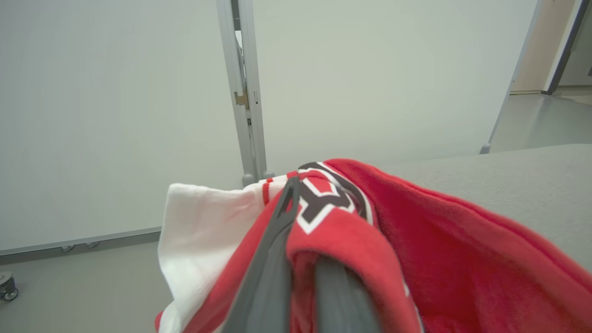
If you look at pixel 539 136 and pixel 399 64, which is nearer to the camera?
pixel 399 64

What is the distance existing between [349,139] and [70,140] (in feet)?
2.73

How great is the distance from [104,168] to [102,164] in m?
0.01

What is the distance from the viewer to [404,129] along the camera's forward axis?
83.2 centimetres

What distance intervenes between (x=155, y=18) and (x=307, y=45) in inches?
15.11

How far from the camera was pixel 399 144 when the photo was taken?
0.86 meters

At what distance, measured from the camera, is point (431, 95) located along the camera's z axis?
79.6 centimetres

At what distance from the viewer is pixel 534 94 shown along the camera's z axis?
2.98 m

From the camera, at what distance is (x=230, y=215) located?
140mm

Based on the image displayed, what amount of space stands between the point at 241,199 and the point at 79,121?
718 mm

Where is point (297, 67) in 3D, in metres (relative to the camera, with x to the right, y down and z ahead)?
(0.007, -0.284, 0.654)

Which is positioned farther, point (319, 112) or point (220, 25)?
point (319, 112)

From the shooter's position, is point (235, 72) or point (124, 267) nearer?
point (235, 72)

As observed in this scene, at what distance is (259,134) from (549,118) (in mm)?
3043

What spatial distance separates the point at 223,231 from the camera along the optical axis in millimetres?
137

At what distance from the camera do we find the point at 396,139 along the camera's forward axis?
2.768 feet

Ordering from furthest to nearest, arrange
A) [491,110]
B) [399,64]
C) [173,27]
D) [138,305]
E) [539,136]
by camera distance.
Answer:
[539,136]
[491,110]
[399,64]
[138,305]
[173,27]

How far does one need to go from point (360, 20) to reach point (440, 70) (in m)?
0.34

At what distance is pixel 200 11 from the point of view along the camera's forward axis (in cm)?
54.7

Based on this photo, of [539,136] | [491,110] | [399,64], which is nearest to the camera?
[399,64]

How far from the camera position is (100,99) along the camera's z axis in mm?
578

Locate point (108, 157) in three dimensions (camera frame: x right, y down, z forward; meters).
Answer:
(-0.540, -0.025, 0.643)

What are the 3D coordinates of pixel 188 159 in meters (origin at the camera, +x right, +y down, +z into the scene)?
(-0.332, -0.018, 0.704)
